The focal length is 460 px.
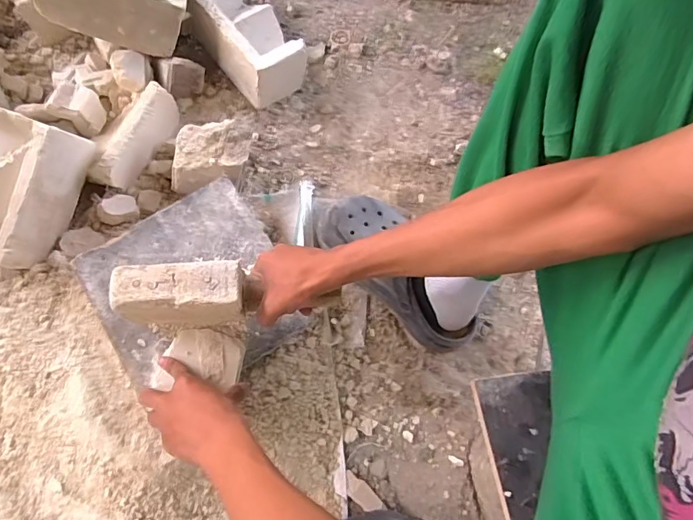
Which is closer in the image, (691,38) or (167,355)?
(691,38)

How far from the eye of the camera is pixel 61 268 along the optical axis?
0.601 meters

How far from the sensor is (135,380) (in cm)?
54.1

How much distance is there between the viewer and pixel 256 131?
0.756m

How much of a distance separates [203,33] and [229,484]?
0.694 m

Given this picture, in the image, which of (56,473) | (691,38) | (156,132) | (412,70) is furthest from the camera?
(412,70)

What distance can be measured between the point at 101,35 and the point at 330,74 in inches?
14.64

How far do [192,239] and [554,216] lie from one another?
0.443 metres

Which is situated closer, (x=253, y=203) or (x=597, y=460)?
(x=597, y=460)

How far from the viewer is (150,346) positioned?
1.829 ft

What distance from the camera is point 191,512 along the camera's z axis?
0.527 metres

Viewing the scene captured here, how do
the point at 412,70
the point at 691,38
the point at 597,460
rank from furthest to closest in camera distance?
the point at 412,70 → the point at 597,460 → the point at 691,38

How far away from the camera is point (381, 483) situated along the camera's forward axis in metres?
0.619

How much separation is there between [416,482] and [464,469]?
0.216ft

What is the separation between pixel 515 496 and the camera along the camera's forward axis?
0.515m

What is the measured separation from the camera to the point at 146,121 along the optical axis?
2.113ft

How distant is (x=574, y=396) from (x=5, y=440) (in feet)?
2.082

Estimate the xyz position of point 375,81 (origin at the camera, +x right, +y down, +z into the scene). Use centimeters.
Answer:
(4.7, -31.3, 80.1)

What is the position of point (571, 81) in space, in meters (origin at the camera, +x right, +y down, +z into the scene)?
(0.165, -0.134, 0.358)

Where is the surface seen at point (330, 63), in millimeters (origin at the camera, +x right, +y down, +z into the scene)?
(-31, -347, 798)

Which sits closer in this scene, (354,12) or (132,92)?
(132,92)

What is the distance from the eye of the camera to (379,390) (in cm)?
65.9

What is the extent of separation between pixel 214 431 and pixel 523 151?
1.212 ft
